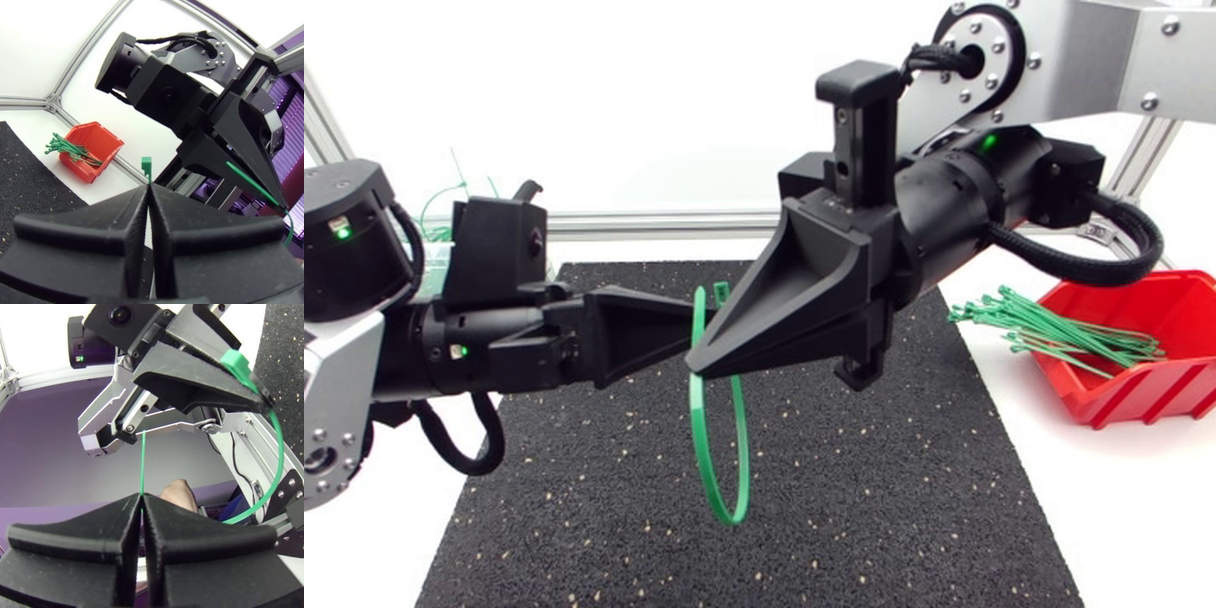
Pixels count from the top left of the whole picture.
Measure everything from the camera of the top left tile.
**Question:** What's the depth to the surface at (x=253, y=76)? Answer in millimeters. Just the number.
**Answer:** 137

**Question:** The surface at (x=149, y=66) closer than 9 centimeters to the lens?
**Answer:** no

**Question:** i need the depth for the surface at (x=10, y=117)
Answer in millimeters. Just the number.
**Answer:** 521

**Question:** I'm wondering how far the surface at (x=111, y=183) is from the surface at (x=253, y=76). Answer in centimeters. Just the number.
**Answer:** 60.5

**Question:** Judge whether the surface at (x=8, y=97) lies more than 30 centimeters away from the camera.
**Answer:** yes

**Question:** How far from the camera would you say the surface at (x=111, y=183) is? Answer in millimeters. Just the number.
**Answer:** 667

